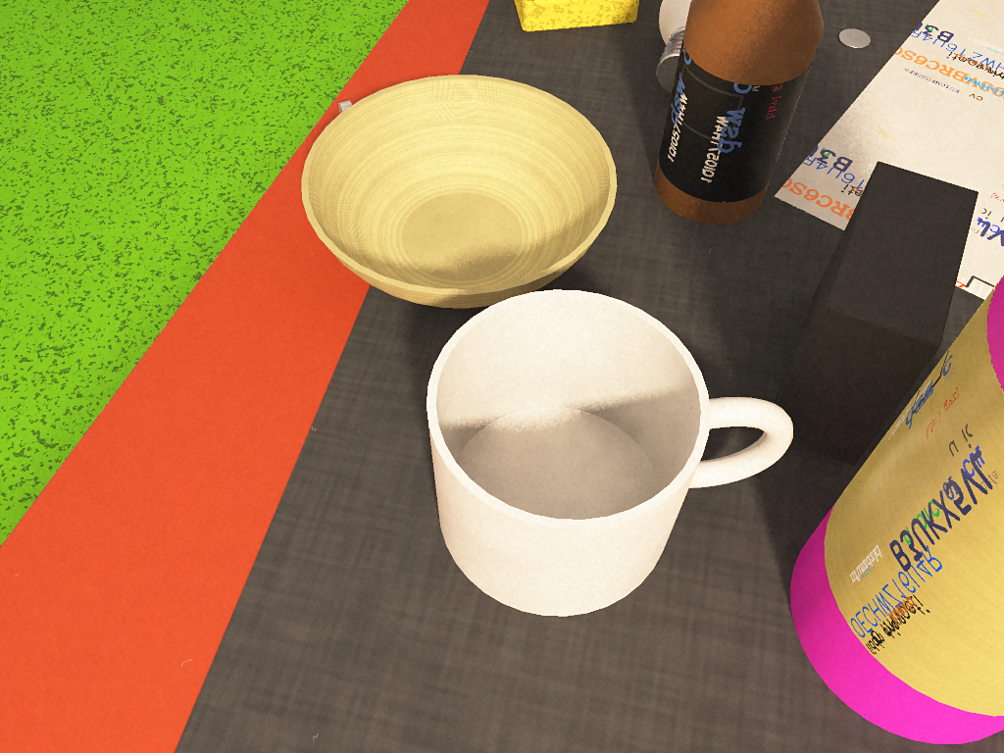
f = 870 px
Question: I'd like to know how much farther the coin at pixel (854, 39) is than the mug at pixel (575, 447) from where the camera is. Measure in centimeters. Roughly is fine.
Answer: 16cm

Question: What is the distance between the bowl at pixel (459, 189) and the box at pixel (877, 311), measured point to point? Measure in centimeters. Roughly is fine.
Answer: 22cm

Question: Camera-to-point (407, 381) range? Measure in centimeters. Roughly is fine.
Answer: 37cm

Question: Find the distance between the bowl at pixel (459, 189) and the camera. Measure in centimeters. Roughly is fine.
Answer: 43cm

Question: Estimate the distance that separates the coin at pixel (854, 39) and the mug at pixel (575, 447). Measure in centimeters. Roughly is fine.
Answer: 33cm

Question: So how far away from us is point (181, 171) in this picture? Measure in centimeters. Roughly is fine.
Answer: 180cm

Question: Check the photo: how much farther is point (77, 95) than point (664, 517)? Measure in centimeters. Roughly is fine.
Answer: 166cm

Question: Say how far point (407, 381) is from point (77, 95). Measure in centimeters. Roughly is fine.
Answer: 191cm

